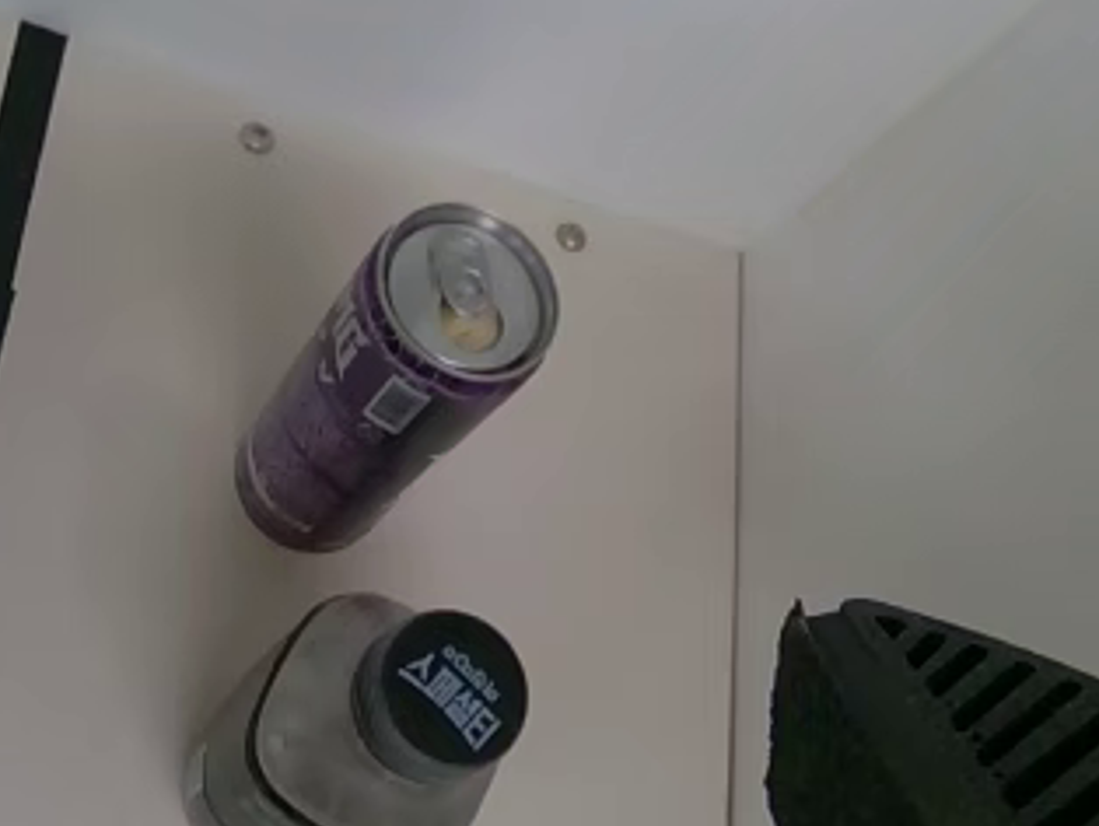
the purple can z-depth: 0.373 m
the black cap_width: 0.037 m
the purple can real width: 0.052 m
